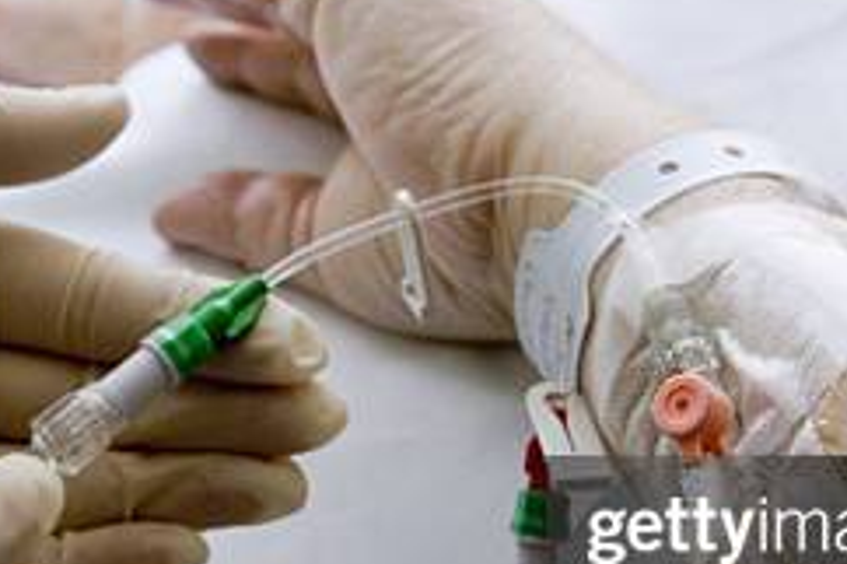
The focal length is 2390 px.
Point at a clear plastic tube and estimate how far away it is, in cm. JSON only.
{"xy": [453, 208], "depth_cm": 51.9}
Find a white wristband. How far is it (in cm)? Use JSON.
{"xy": [603, 229], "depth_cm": 47.3}
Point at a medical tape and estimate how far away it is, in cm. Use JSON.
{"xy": [768, 310], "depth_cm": 44.1}
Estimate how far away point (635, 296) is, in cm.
45.9
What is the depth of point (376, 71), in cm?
53.5
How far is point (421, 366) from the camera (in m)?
0.540
